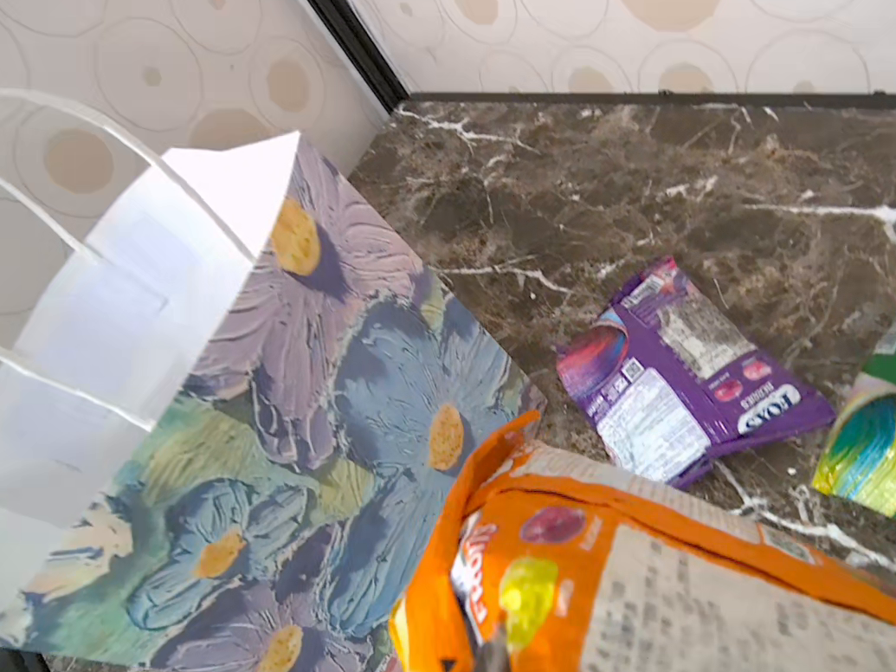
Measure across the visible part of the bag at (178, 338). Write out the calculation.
Real span ≈ 21.6 cm
Edges: (128, 663), (208, 152)
Apparent span = √((208 - 128)² + (663 - 152)²) = 517 px
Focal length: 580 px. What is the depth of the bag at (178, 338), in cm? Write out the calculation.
Depth = focal length · real span / apparent span = 580 · 21.6 / 517 = 24.2 cm
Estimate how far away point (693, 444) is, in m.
0.358
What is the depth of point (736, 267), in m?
0.444
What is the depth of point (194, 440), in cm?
21.5
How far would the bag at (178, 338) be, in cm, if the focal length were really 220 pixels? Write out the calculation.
Depth = focal length · real span / apparent span = 220 · 21.6 / 517 = 9.2 cm
